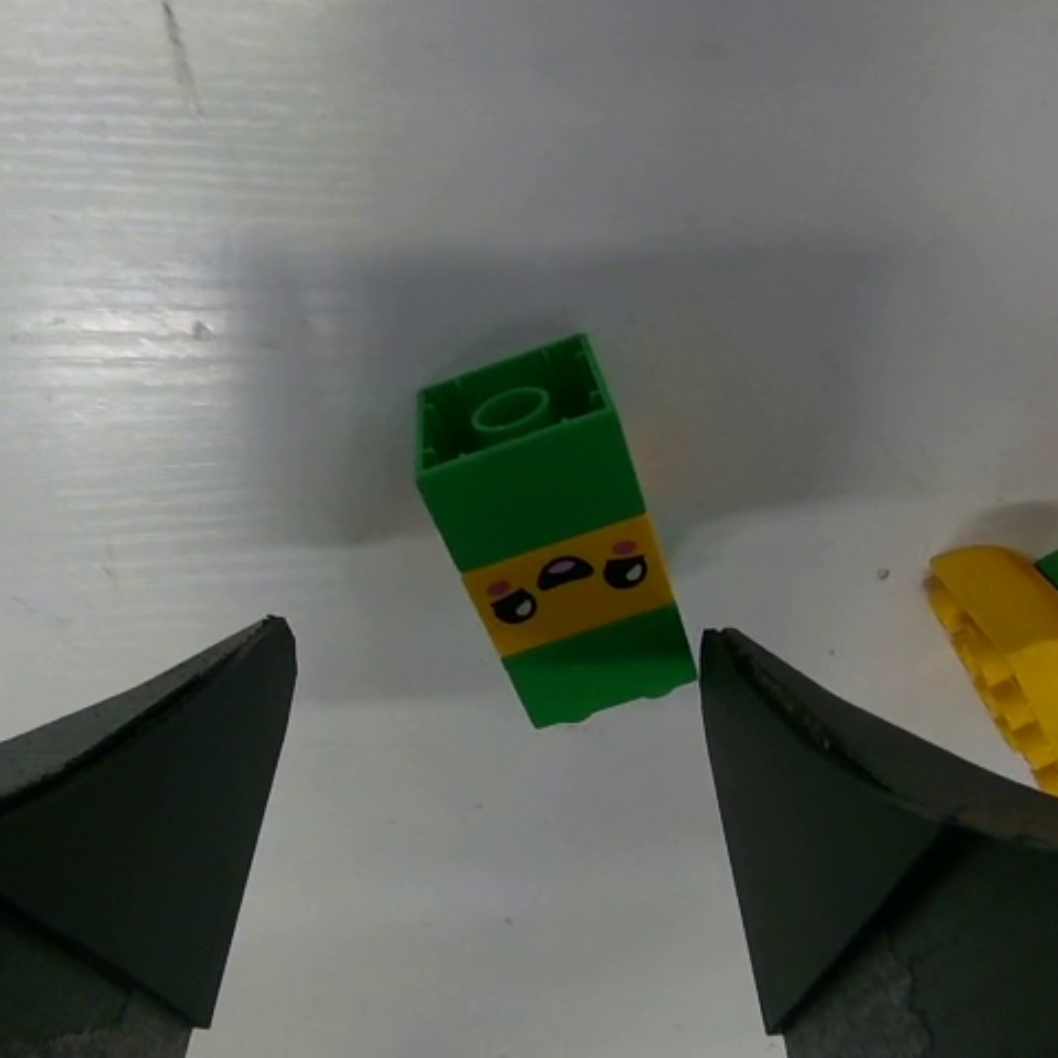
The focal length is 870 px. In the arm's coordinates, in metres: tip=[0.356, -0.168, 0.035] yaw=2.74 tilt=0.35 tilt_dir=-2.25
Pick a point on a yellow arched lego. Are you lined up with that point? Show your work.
Yellow arched lego: at (1052, 682)
Spot straight below the gripper: (494, 636)
Error right in the image ≈ 0.107 m
Error up in the image ≈ -0.017 m
Image right, in the arm's axes = (cos(yaw), sin(yaw)) = (cos(2.74), sin(2.74)) = (-0.920, 0.391)
Image up, in the arm's axes = (-sin(yaw), cos(yaw)) = (-0.391, -0.920)
Move = error right × image right + error up × image up = 0.107 × (-0.920, 0.391) + (-0.017) × (-0.391, -0.920) = (-0.092, 0.057) m
Target = tip + move = (0.356, -0.168) + (-0.092, 0.057) = (0.264, -0.111) m
Length of the move = √((-0.092)² + 0.057²) = 0.108 m
Lined up (within 0.02 m)? 0.108 ≥ 0.02, so no
